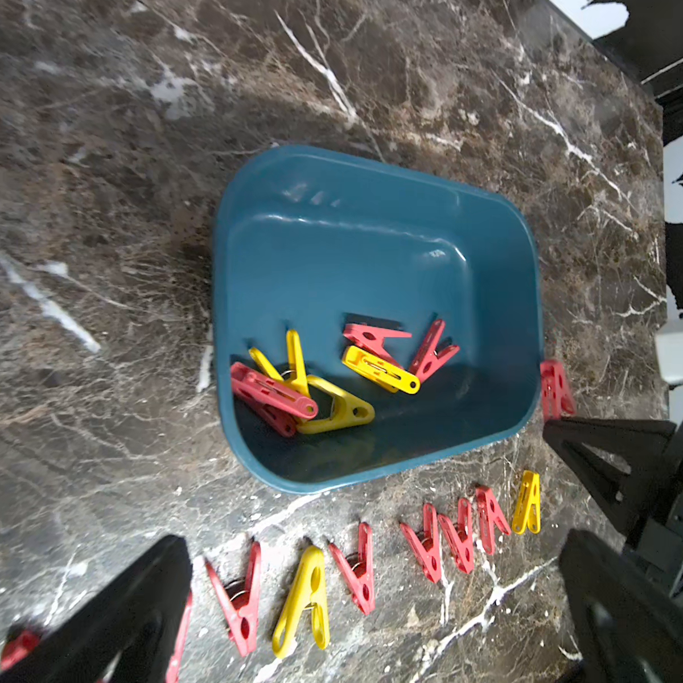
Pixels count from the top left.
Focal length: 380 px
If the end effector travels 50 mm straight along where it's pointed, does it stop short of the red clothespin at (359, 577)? Yes.
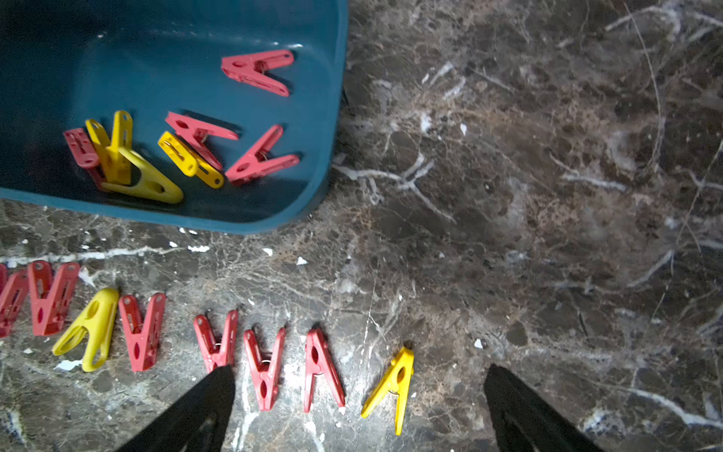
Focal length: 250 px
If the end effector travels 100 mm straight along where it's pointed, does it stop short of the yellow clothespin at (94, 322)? No.
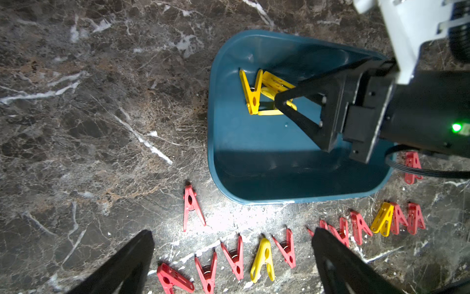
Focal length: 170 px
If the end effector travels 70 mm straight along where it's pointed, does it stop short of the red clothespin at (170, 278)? No.
